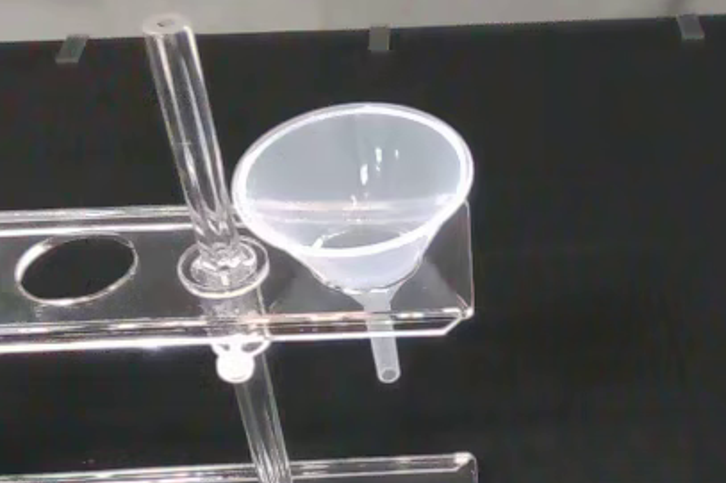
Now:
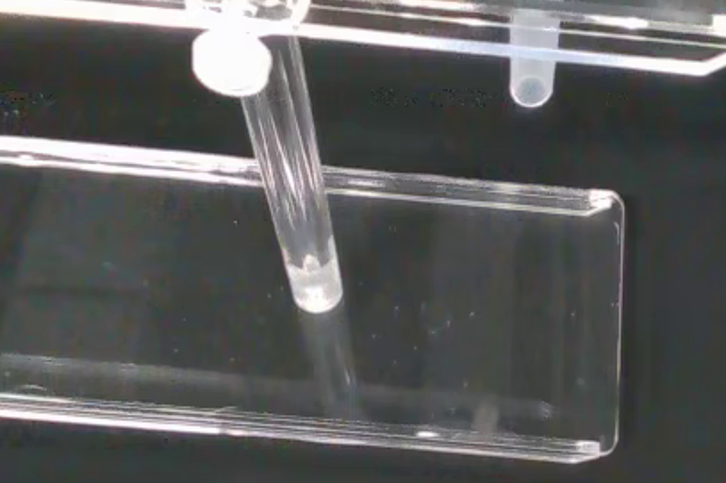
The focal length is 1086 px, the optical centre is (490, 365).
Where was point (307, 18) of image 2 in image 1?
[268, 333]
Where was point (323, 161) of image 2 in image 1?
[289, 453]
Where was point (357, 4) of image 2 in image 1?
[291, 323]
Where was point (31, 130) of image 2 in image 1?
[101, 468]
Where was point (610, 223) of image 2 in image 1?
[469, 472]
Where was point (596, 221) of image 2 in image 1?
[460, 472]
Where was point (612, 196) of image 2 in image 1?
[469, 456]
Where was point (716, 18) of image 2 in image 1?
[443, 308]
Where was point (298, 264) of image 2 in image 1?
out of view
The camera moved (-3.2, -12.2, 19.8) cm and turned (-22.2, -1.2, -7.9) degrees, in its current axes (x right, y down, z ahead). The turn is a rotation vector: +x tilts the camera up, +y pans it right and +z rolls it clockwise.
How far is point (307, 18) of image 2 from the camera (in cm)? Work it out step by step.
Same point in image 1: (268, 333)
Lens distortion: small
Corrected for the turn = (268, 333) rotated by (22.2, 1.2, 7.9) degrees = (309, -147)
Parallax in y = -147 - 18 = -165 px
Pixels from centre = -147 - 365 = -512 px
Depth = (focal length * move down - pixels from centre * move ahead) / parallax = (1086 * (-12.2) - (-512) * 19.8) / (-165) = (-13249.2 - (-10137.6)) / (-165) = -3111.6 / (-165) = 18.9 cm
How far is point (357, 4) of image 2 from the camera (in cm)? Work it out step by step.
Same point in image 1: (291, 323)
Lens distortion: small
Corrected for the turn = (291, 323) rotated by (22.2, 1.2, 7.9) degrees = (335, -155)
Parallax in y = -155 - 4 = -159 px
Pixels from centre = -155 - 365 = -520 px
Depth = (focal length * move down - pixels from centre * move ahead) / parallax = (1086 * (-12.2) - (-520) * 19.8) / (-159) = (-13249.2 - (-10296)) / (-159) = -2953.2 / (-159) = 18.6 cm
